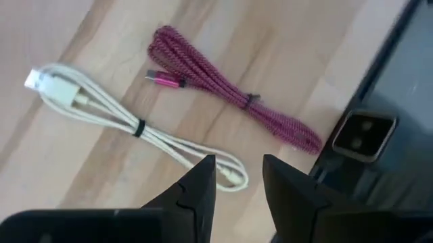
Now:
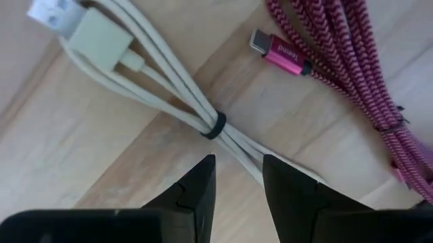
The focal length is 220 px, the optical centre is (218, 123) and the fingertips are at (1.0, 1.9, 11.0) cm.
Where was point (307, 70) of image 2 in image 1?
[183, 84]
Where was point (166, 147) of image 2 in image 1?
[114, 151]
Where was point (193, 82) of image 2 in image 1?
[120, 105]
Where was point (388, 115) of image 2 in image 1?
[239, 98]
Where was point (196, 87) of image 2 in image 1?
[123, 107]
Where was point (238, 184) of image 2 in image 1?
[173, 170]
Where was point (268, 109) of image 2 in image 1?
[173, 112]
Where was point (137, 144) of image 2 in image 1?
[95, 152]
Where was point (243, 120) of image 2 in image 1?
[161, 123]
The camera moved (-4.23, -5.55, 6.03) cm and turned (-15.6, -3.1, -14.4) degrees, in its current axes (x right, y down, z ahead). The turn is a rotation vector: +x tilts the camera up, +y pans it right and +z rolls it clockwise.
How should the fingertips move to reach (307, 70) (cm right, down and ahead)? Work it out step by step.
Same point in image 1: (183, 84)
Lens distortion: small
Corrected for the turn = (183, 84) rotated by (15.6, 3.1, 14.4) degrees = (212, 11)
Shift in x = 212 − 307 = -95 px
Pixels from centre = 212 − 218 = -6 px
Depth = (focal length × move right − pixels from centre × move ahead) ÷ shift = (220 × (-4.23) − (-6) × 6.03) ÷ (-95) = (-930.6 − (-36.18)) ÷ (-95) = -894.42 ÷ (-95) = 9.4 cm
Right of the camera = (x − centre x) × depth ÷ focal length = (307 − 218) × 9.4 ÷ 220 = 3.8 cm
Down from the camera = (y − centre y) × depth ÷ focal length = (70 − 123) × 9.4 ÷ 220 = -2.3 cm
Offset = (right, down, depth) − fingertips = (3.8, -2.3, 9.4) − (1.0, 1.9, 11.0) = (2.8, -4.2, -1.6) cm
Between the fingers? no
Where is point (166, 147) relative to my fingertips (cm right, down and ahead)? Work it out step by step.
Same point in image 1: (114, 151)
Lens distortion: small
Corrected for the turn = (114, 151) rotated by (15.6, 3.1, 14.4) degrees = (130, 66)
Shift in y = 66 − 147 = -81 px
Pixels from centre = 66 − 123 = -57 px
Depth = (focal length × move down − pixels from centre × move ahead) ÷ shift = (220 × (-5.55) − (-57) × 6.03) ÷ (-81) = (-1221 − (-343.71)) ÷ (-81) = -877.29 ÷ (-81) = 10.8 cm
Right of the camera = (x − centre x) × depth ÷ focal length = (166 − 218) × 10.8 ÷ 220 = -2.6 cm
Down from the camera = (y − centre y) × depth ÷ focal length = (147 − 123) × 10.8 ÷ 220 = 1.2 cm
Offset = (right, down, depth) − fingertips = (-2.6, 1.2, 10.8) − (1.0, 1.9, 11.0) = (-3.6, -0.7, -0.2) cm
Between the fingers? maybe
